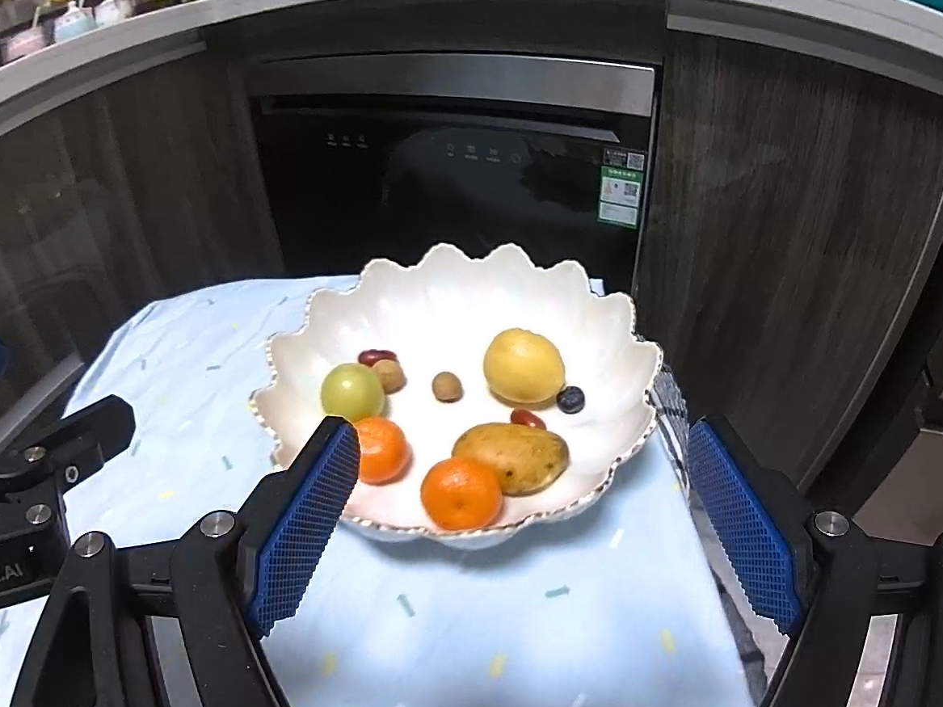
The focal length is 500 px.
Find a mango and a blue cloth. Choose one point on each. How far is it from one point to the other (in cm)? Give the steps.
Mango: at (514, 458), depth ≈ 29.8 cm
Blue cloth: at (435, 634), depth ≈ 23.3 cm
Difference across the image ≈ 10.3 cm
Depth difference = 29.8 − 23.3 = 6.5 cm
Straight-line distance = √(difference across the image² + depth difference²) = √(10.3² + 6.5²) = 12.2 cm
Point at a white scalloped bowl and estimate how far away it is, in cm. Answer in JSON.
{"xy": [601, 351], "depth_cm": 38.7}
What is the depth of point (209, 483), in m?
0.306
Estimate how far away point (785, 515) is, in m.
0.073
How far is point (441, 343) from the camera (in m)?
0.432
